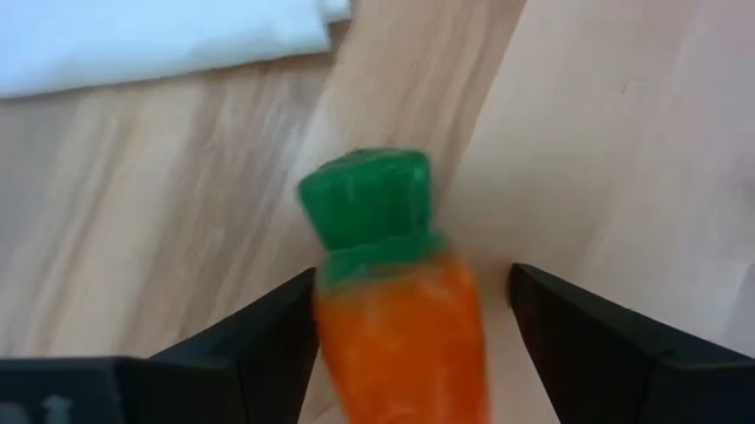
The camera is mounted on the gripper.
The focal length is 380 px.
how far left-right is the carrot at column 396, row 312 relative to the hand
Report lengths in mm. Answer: 7mm left
